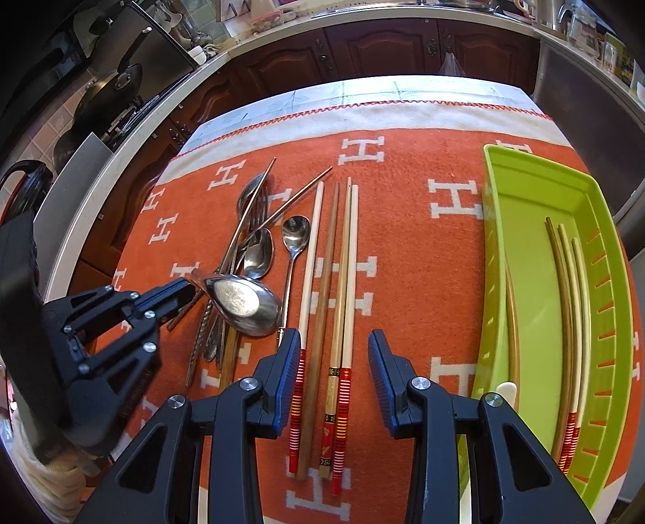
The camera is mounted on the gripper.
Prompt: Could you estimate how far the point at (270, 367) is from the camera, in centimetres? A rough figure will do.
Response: It's about 8 centimetres away.

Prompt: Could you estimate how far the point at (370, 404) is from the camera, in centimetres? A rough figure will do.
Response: It's about 15 centimetres away.

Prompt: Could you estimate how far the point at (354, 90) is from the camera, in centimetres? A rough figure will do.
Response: It's about 34 centimetres away.

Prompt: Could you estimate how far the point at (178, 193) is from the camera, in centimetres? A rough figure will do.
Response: It's about 33 centimetres away.

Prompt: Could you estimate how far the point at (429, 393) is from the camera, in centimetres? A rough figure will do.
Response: It's about 7 centimetres away.

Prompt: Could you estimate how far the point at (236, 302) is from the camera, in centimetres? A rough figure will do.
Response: It's about 18 centimetres away.

